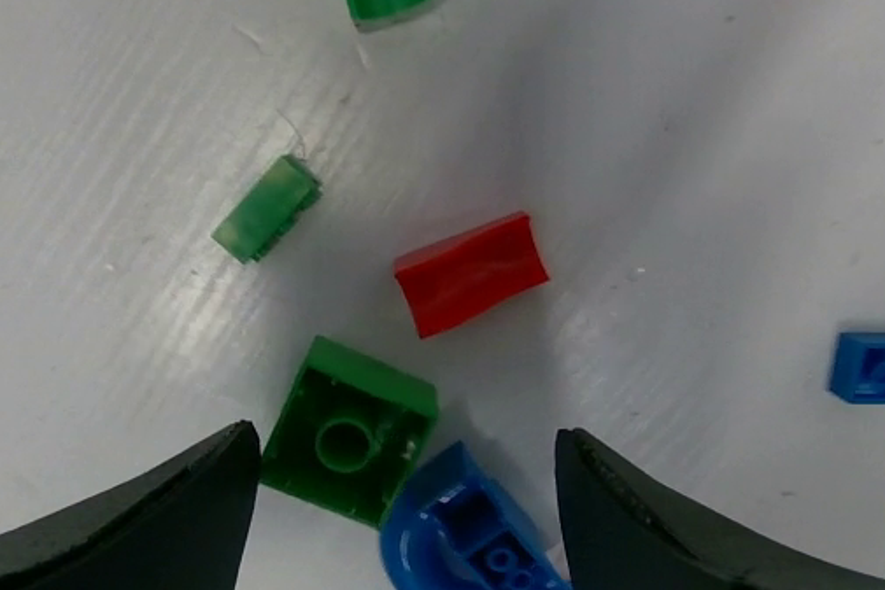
> If the image were spun a whole turn in its own plane, would the green brick located at (358, 417) lie to the left or right of the blue brick located at (877, 363)?
Left.
> To bring the green brick located at (358, 417) into the middle of the view after focusing on the blue brick located at (877, 363), should I tell the operator to pan right or left?
Left.
